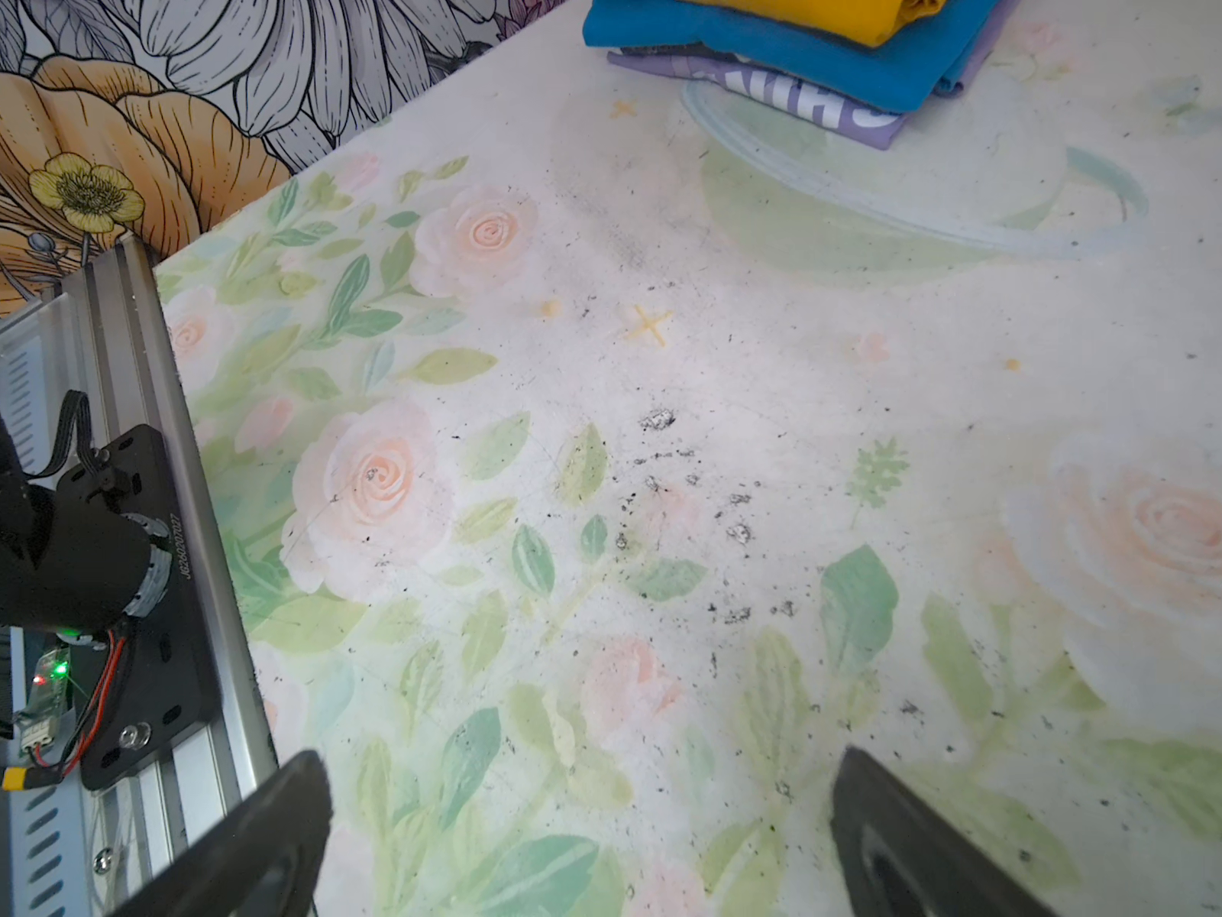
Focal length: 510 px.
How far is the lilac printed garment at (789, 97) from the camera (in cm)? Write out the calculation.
Physical size ≈ 17.4 cm
Endpoints: (655, 55), (897, 132)
Size in pixels = √((897 - 655)² + (132 - 55)²) = 254 px
Distance = focal length × physical size / size in pixels = 510 × 17.4 / 254 = 34.9 cm
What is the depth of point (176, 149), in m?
0.420
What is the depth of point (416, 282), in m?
0.350
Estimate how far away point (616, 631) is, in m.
0.236
